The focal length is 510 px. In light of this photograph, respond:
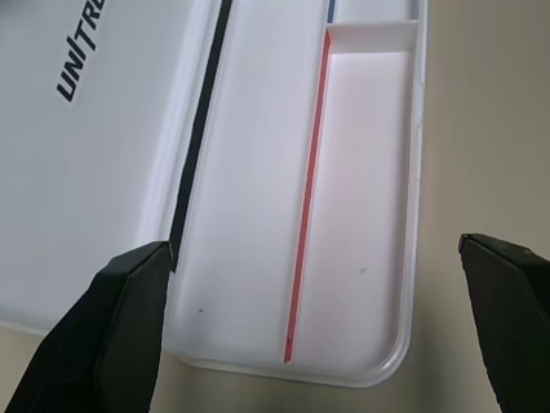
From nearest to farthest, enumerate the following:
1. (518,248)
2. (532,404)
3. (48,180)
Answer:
(532,404), (518,248), (48,180)

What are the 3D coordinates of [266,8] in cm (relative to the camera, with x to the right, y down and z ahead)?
(-0.4, -8.7, 23.1)

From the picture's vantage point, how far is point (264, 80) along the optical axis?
0.214m

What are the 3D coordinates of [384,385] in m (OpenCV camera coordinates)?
(0.034, 0.056, 0.157)

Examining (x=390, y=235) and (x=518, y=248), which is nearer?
(x=518, y=248)

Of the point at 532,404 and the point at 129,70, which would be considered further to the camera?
the point at 129,70

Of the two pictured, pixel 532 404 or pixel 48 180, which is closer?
pixel 532 404

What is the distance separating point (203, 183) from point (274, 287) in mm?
51

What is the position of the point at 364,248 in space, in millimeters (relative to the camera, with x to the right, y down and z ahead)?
(31, 15, 176)

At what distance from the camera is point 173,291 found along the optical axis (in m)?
0.180

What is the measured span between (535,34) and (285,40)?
0.100 meters

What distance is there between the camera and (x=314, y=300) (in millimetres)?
172

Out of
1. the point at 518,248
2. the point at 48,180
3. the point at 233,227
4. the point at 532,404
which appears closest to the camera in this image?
the point at 532,404

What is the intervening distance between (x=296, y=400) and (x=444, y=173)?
9.6cm

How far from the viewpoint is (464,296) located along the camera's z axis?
0.166m

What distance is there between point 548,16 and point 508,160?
7.1 centimetres

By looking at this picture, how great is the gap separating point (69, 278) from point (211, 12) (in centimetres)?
12.8

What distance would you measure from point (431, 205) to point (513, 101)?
0.178ft

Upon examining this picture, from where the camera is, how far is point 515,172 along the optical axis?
0.182 meters

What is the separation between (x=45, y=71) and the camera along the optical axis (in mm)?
151

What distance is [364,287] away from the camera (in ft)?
0.559

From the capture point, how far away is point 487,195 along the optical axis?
180 millimetres

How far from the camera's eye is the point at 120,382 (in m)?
0.088
